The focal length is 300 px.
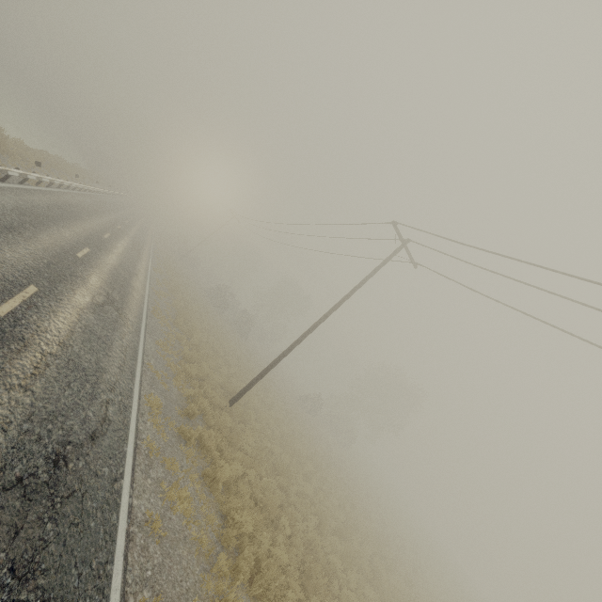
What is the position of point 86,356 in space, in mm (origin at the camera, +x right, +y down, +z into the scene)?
(-5573, 1427, 7805)

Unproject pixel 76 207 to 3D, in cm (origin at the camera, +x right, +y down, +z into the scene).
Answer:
(-1432, -598, 1922)

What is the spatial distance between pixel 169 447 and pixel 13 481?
440cm

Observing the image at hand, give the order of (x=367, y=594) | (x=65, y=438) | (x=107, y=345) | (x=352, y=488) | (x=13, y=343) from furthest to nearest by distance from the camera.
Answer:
(x=352, y=488) → (x=367, y=594) → (x=107, y=345) → (x=13, y=343) → (x=65, y=438)

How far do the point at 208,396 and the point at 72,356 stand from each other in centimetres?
620

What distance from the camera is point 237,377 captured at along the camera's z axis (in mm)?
19625

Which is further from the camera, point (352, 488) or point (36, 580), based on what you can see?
point (352, 488)

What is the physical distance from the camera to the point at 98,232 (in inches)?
732

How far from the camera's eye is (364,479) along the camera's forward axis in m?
33.9

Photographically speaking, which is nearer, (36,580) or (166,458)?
(36,580)

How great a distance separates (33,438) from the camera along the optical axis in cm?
487

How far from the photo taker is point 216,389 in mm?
15492

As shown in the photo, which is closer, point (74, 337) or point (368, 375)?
point (74, 337)

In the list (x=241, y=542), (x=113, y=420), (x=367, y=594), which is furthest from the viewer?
(x=367, y=594)

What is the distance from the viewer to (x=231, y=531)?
712 centimetres

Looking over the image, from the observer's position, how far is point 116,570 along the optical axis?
177 inches

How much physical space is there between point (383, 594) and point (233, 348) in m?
19.4

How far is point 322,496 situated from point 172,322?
12.6 metres

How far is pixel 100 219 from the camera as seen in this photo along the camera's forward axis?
2211 centimetres

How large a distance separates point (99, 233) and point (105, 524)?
18326 millimetres
